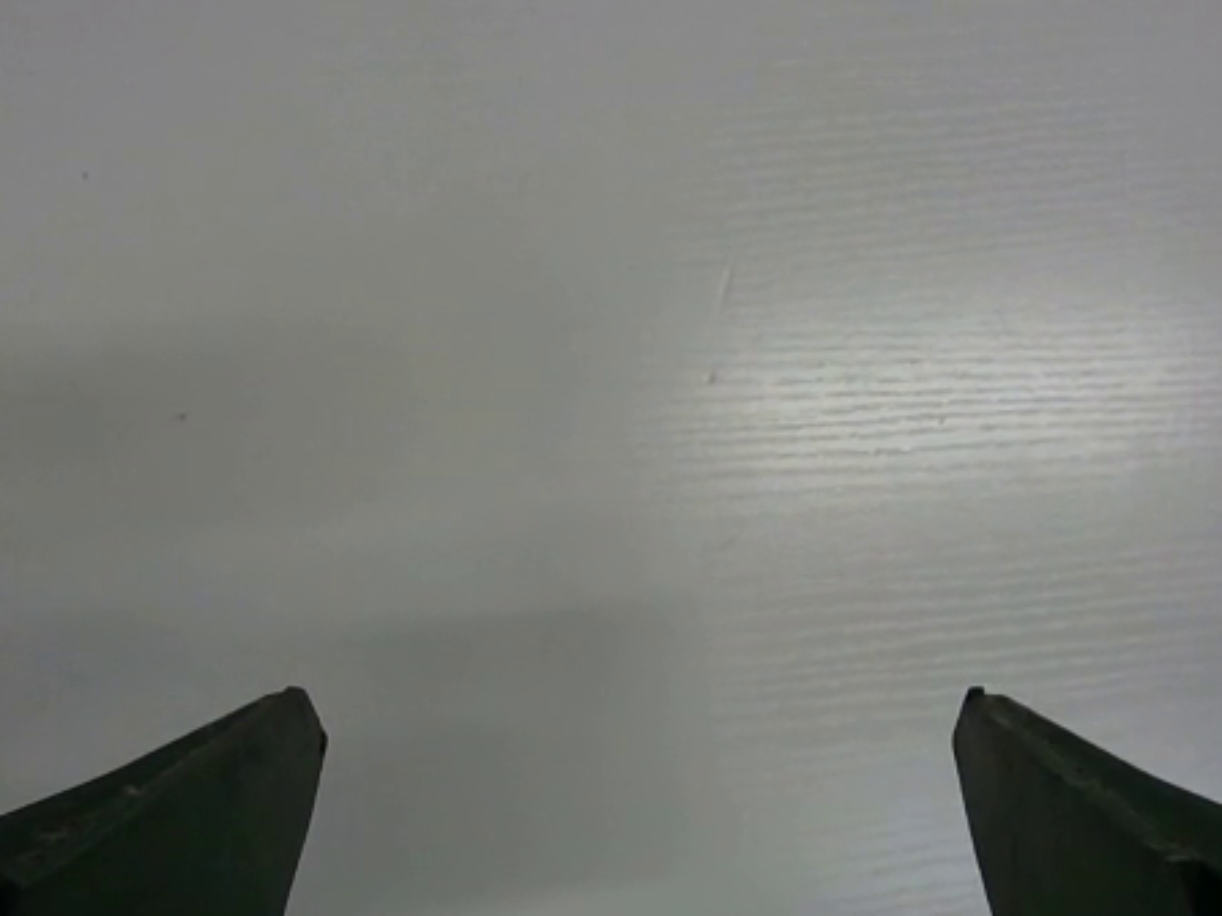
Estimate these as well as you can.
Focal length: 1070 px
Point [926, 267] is 0.0 cm above the table.
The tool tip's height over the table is 10.5 cm.
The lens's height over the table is 25.0 cm.
